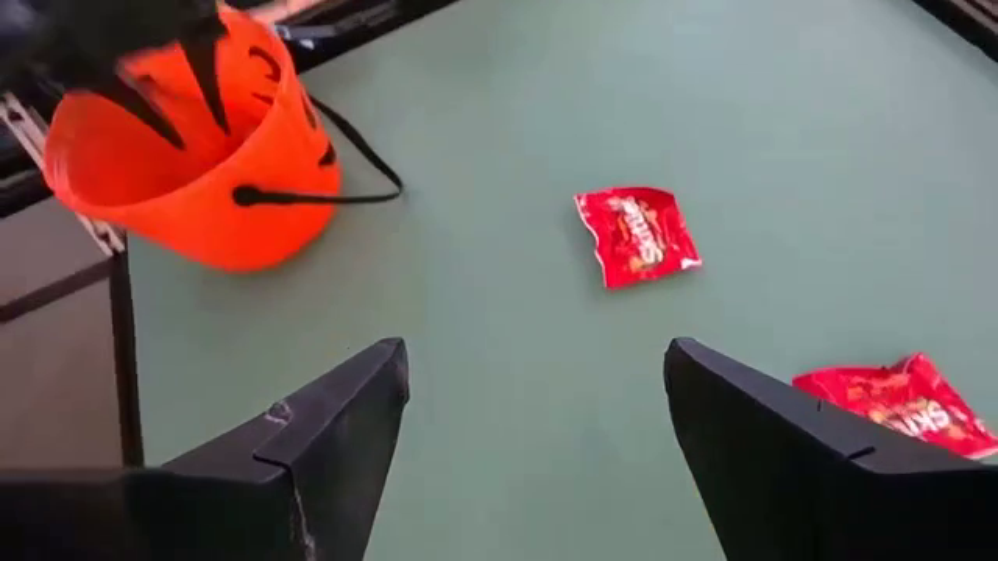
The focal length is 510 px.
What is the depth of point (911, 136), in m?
0.384
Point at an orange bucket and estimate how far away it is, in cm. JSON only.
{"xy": [147, 178], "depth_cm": 40.3}
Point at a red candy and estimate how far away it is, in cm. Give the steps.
Position in the image: (646, 250)
Opposite edges: (595, 244), (680, 216)
Apparent size = √((680 − 595)² + (244 − 216)²) = 89 px
Actual size ≈ 6.7 cm
Depth = focal length × actual size / apparent size = 510 × 6.7 / 89 = 38.4 cm
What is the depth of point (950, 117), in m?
0.384
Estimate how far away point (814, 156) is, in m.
0.390
